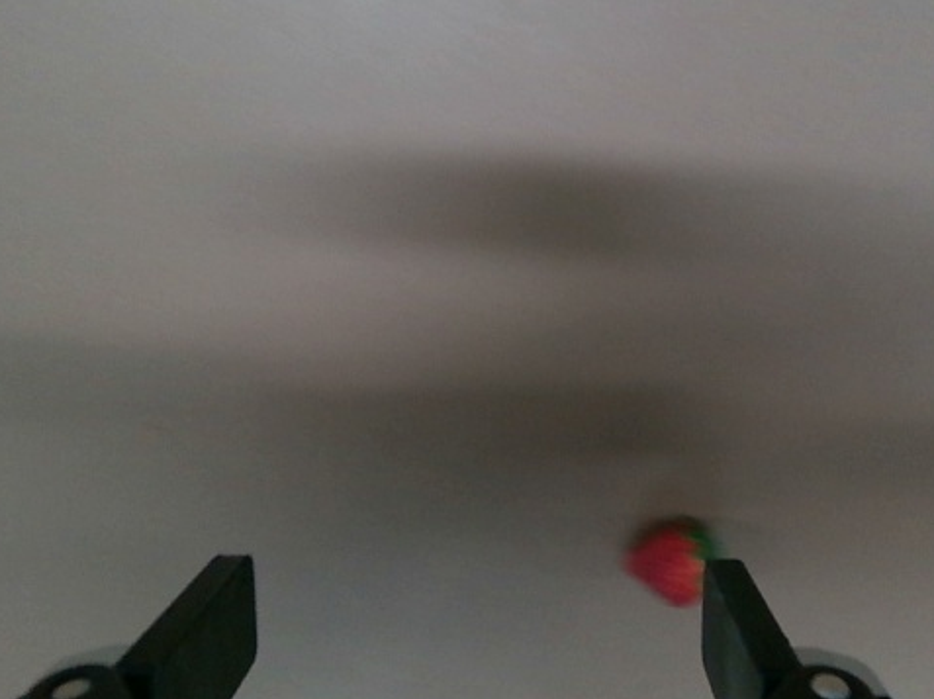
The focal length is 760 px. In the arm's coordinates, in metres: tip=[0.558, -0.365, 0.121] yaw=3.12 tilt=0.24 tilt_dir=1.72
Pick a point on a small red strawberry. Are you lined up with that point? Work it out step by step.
Small red strawberry: at (668, 553)
Spot straight below the gripper: (486, 343)
Gap right in the image ≈ 0.069 m
Gap up in the image ≈ -0.086 m
Image right, in the arm's axes = (cos(yaw), sin(yaw)) = (cos(3.12), sin(3.12)) = (-1.000, 0.022)
Image up, in the arm's axes = (-sin(yaw), cos(yaw)) = (-0.022, -1.000)
Move = gap right × image right + gap up × image up = 0.069 × (-1.000, 0.022) + (-0.086) × (-0.022, -1.000) = (-0.067, 0.088) m
Target = tip + move = (0.558, -0.365) + (-0.067, 0.088) = (0.491, -0.277) m
Length of the move = √((-0.067)² + 0.088²) = 0.111 m
Lined up (within 0.02 m)? 0.111 ≥ 0.02, so no
